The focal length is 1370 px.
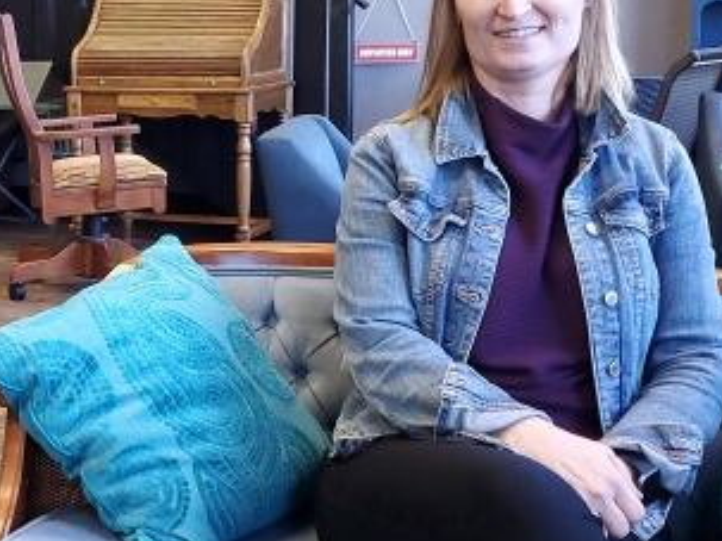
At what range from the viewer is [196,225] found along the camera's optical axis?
23.0 feet

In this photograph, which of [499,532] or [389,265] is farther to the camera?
[389,265]

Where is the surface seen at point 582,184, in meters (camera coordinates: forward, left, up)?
(1.86, -0.29, 0.11)

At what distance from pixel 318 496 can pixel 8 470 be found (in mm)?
433

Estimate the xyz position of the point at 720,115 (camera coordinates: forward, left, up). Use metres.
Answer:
(4.86, -1.20, 0.53)

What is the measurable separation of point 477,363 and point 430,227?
187mm

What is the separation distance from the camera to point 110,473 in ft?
5.71

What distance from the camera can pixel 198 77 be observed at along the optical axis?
6.07 metres

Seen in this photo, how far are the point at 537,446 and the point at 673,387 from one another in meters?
0.26

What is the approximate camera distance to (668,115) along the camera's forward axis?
4.90m

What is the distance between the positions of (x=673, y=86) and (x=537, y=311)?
3.16 metres

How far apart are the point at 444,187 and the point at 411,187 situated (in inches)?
1.9

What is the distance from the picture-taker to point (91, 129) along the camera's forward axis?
17.3 feet

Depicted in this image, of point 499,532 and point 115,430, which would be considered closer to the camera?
point 499,532

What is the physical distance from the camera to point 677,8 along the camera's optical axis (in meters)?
7.00

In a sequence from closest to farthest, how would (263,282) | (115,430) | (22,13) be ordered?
(115,430) → (263,282) → (22,13)

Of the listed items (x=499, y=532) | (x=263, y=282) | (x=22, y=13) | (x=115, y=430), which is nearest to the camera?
(x=499, y=532)

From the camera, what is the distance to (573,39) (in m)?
1.88

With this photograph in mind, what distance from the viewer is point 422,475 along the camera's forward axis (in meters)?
1.59

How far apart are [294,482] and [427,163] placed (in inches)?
18.4

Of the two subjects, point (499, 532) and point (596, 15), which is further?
point (596, 15)

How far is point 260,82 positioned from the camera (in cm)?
615

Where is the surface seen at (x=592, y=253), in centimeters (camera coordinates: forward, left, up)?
(183, -29, 2)
